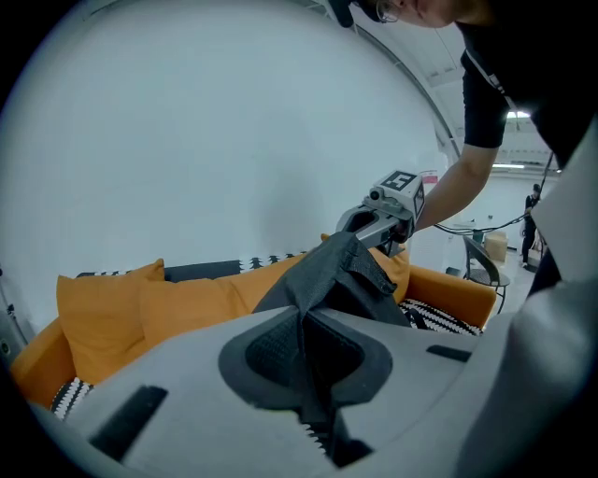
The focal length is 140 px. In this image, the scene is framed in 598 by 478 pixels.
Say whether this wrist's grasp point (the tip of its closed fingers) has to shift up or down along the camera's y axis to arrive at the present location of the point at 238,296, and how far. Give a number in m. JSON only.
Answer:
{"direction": "down", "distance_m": 0.072}

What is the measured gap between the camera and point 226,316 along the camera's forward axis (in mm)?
241

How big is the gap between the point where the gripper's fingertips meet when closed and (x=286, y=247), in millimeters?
429

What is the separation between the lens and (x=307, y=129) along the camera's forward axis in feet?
1.645

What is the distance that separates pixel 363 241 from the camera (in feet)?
0.664

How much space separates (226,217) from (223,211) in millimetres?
20

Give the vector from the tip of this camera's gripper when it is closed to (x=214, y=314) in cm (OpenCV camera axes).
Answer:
(-17.7, 9.5, 12.5)

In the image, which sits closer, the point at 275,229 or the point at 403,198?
the point at 403,198

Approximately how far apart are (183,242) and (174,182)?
0.195 meters

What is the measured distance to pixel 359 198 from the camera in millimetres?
671

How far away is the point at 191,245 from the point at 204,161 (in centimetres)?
27.6

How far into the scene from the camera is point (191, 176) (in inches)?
14.22

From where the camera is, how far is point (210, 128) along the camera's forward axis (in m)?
0.356

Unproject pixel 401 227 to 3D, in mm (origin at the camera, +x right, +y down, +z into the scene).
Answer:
(183, -22, 223)

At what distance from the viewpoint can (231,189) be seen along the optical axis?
16.60 inches

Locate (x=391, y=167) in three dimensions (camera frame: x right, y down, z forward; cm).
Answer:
(59.0, -46.6, 76.4)

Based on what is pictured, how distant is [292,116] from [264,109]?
11.6cm

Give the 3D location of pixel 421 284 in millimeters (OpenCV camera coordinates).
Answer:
(602, 223, 552)

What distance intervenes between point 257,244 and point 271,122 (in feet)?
1.516

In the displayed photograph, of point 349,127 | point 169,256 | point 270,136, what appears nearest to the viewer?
point 169,256

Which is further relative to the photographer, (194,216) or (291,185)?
(291,185)

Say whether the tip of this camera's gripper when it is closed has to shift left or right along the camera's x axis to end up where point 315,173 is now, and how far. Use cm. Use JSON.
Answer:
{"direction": "right", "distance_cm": 5.5}

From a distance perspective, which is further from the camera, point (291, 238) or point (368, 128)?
point (368, 128)

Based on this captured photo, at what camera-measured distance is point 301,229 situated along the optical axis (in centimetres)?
55.2

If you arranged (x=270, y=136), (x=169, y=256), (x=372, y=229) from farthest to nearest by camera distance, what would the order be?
(x=270, y=136)
(x=169, y=256)
(x=372, y=229)

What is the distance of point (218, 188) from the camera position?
1.323 feet

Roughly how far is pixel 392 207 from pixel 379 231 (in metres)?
0.063
